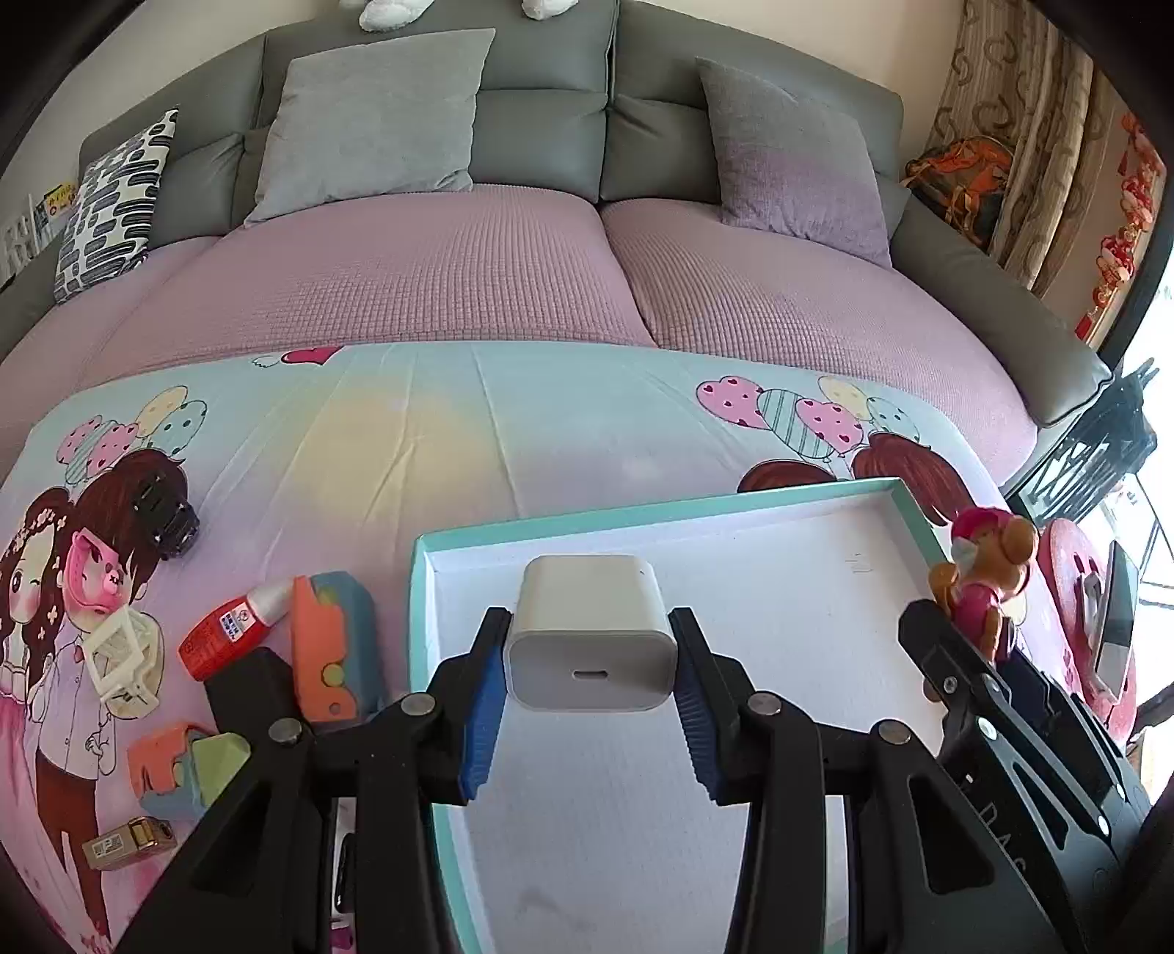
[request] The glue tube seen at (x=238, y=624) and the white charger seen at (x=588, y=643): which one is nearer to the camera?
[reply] the white charger
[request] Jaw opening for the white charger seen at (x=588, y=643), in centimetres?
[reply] 3.8 cm
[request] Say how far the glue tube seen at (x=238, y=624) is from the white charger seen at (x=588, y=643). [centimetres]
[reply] 17.2 cm
